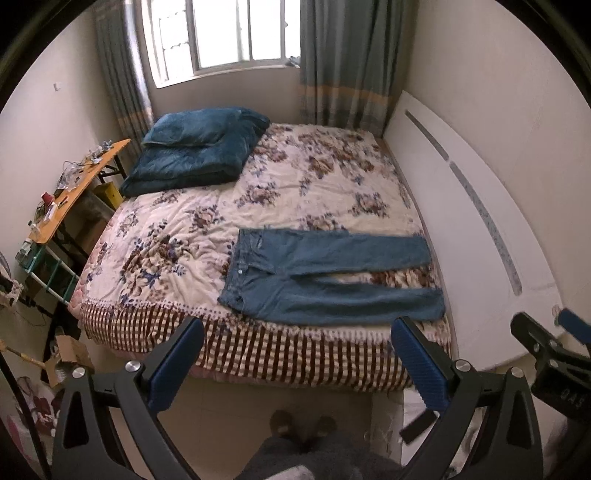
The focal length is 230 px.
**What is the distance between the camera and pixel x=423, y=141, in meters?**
1.096 meters.

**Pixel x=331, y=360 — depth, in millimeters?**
649 millimeters.

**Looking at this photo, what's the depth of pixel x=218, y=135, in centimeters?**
118.7 centimeters.

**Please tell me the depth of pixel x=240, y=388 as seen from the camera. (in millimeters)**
973 millimeters.

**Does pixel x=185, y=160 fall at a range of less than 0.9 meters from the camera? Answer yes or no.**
No.

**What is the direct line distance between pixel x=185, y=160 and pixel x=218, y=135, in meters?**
0.248 meters.

